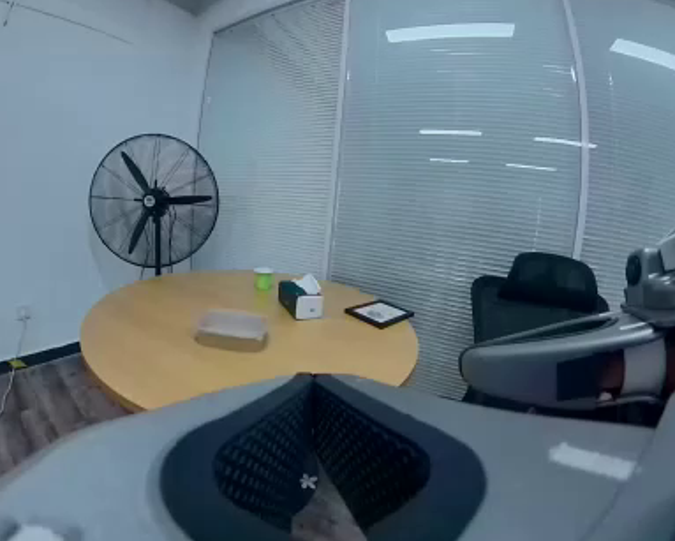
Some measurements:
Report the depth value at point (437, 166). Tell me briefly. Approximately 3.4 ft.
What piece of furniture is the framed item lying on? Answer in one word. Table
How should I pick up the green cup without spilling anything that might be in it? Grip it gently around the sides and keep it upright as you lift.
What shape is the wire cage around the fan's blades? Round, like a circle
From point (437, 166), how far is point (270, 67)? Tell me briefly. My estimate is 3.7 ft.
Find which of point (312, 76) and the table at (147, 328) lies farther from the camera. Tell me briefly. Point (312, 76), it's more distant.
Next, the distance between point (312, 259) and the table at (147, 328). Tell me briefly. Just about 2.9 ft.
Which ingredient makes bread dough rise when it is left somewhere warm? Yeast
